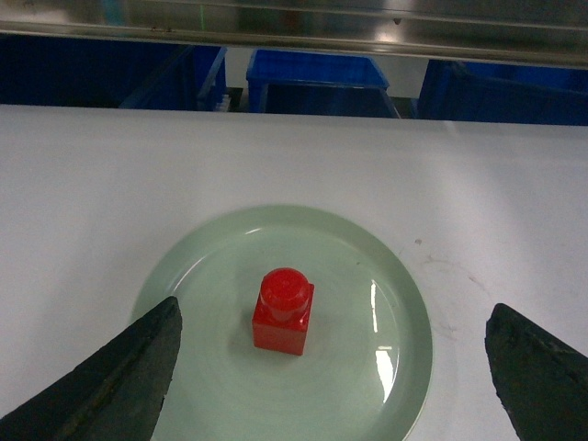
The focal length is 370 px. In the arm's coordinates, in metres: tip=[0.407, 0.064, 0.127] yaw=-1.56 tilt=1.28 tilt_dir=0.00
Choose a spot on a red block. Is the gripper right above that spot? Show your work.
Red block: at (283, 311)
Where the gripper would land: (304, 439)
Offset right in the image ≈ -0.014 m
Offset up in the image ≈ 0.048 m
Image right, in the arm's axes = (cos(yaw), sin(yaw)) = (cos(-1.56), sin(-1.56)) = (0.011, -1.000)
Image up, in the arm's axes = (-sin(yaw), cos(yaw)) = (1.000, 0.011)
Move = offset right * image right + offset up * image up = -0.014 * (0.011, -1.000) + 0.048 * (1.000, 0.011) = (0.048, 0.015) m
Target = tip + move = (0.407, 0.064) + (0.048, 0.015) = (0.455, 0.079) m
Length of the move = sqrt(0.048^2 + 0.015^2) = 0.050 m
Lined up (within 0.02 m)? 0.050 >= 0.02, so no
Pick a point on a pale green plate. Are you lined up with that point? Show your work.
Pale green plate: at (377, 258)
Where the gripper would land: (304, 439)
Offset right in the image ≈ 0.051 m
Offset up in the image ≈ 0.117 m
Image right, in the arm's axes = (cos(yaw), sin(yaw)) = (cos(-1.56), sin(-1.56)) = (0.011, -1.000)
Image up, in the arm's axes = (-sin(yaw), cos(yaw)) = (1.000, 0.011)
Move = offset right * image right + offset up * image up = 0.051 * (0.011, -1.000) + 0.117 * (1.000, 0.011) = (0.118, -0.050) m
Target = tip + move = (0.407, 0.064) + (0.118, -0.050) = (0.525, 0.014) m
Length of the move = sqrt(0.118^2 + (-0.050)^2) = 0.128 m
Lined up (within 0.02 m)? 0.128 >= 0.02, so no
